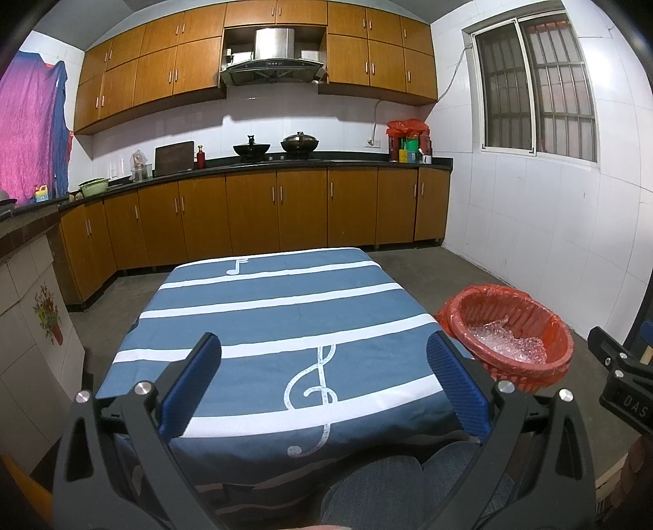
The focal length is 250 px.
<question>Would you say point [363, 82] is behind point [361, 356], depth-wise, from the camera's view?</question>
<answer>yes</answer>
<question>Which one is more distant from the lens: point [462, 282] or point [357, 239]? Tell me briefly.</question>
<answer>point [357, 239]</answer>
<question>nearer the camera? point [396, 266] or point [302, 260]
Answer in a sentence.</question>
<answer>Point [302, 260] is in front.</answer>
<question>how far away is point [302, 260] from point [267, 243]
No need to be exact. Tell me briefly.</question>
<answer>Looks like 1.4 m.</answer>
<question>how far away is point [267, 243] from the camera in this shot
No need to be exact. Answer in a sentence.</question>
<answer>It's roughly 1.9 m from the lens.</answer>
<question>Work out how far point [361, 356] is from point [396, 266]. No need to be exact. Tell me briefly.</question>
<answer>Estimated: 1.7 m.</answer>
